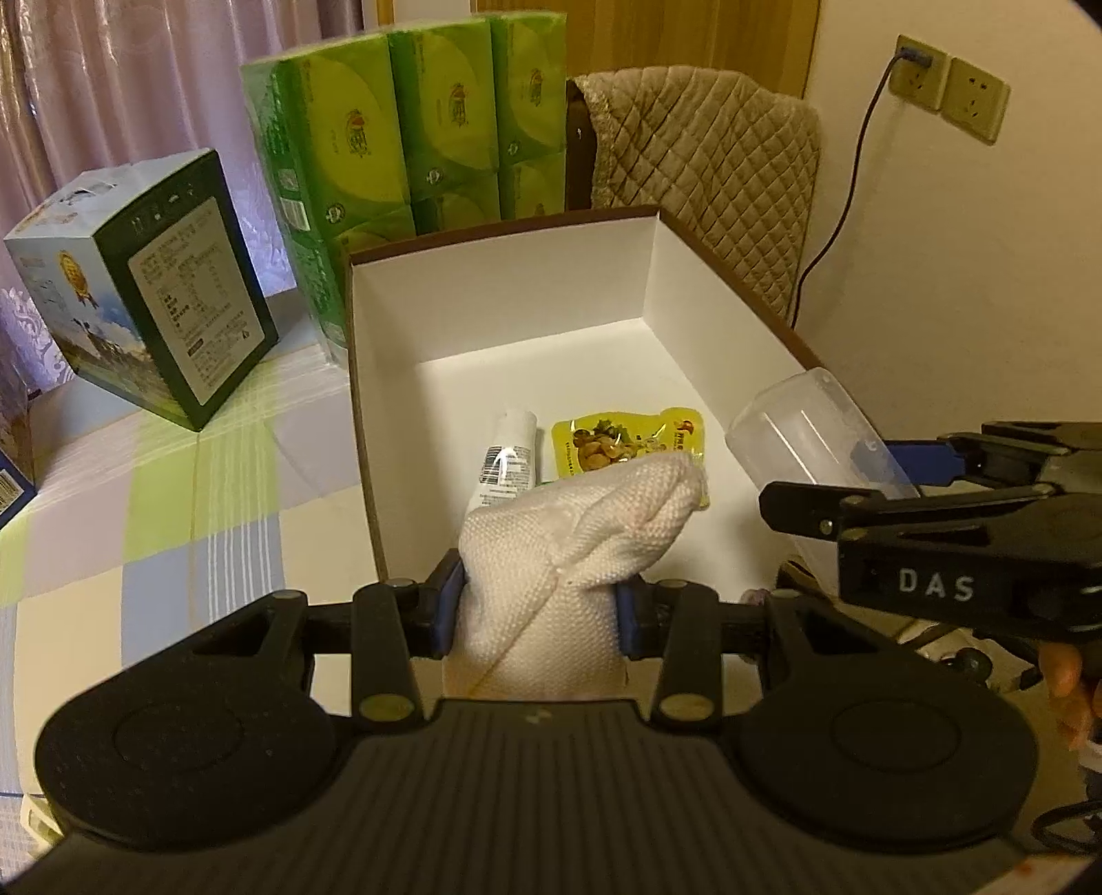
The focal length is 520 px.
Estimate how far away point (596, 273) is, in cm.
40.6
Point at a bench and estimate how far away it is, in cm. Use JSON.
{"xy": [173, 496], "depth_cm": 33.2}
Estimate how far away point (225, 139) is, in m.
0.937
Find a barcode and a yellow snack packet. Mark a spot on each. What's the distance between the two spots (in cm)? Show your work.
Barcode: at (490, 457), depth ≈ 33.4 cm
Yellow snack packet: at (620, 438), depth ≈ 35.1 cm
Difference across the image ≈ 8.9 cm
Depth difference = 35.1 - 33.4 = 1.7 cm
Total distance = sqrt(difference across the image^2 + depth difference^2) = sqrt(8.9^2 + 1.7^2) = 9.1 cm
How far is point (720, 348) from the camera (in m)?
0.355
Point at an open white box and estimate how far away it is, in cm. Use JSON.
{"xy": [496, 310], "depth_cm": 40.3}
